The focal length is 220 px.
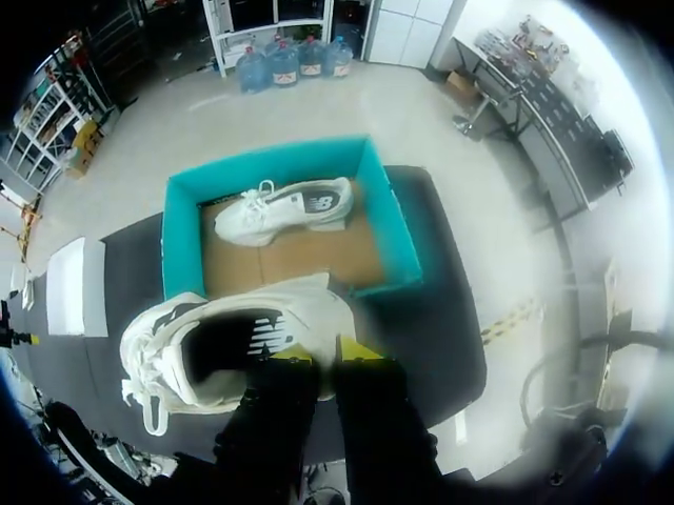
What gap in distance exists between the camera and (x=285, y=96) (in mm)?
1598

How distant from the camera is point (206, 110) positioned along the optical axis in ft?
5.02

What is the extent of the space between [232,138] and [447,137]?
183.3cm

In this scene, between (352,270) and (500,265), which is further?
(500,265)

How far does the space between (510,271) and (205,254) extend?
194.7 centimetres

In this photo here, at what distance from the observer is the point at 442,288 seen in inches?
18.63

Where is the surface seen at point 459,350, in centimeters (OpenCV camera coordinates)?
(31.7, 23.4, 43.9)

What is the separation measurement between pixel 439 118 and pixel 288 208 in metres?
2.12

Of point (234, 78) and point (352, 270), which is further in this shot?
point (234, 78)

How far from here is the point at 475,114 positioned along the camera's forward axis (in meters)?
1.46

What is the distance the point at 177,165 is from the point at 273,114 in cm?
88.4

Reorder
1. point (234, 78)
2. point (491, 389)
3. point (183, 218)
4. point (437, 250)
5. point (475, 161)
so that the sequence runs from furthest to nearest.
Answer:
point (234, 78), point (475, 161), point (491, 389), point (437, 250), point (183, 218)

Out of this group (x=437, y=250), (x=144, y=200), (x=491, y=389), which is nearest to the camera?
(x=437, y=250)

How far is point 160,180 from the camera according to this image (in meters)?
1.31

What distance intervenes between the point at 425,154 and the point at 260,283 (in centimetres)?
164.8

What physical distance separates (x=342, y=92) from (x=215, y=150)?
1245 millimetres

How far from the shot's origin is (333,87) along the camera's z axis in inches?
65.38

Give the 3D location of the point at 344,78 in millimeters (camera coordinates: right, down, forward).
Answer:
(152, -1785, 1722)

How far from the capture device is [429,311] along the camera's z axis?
18.02 inches

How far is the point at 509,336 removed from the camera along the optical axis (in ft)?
4.01

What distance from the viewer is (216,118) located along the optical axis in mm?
1500

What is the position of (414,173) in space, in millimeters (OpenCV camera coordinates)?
(231, -224, 548)

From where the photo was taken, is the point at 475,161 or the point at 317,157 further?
the point at 475,161
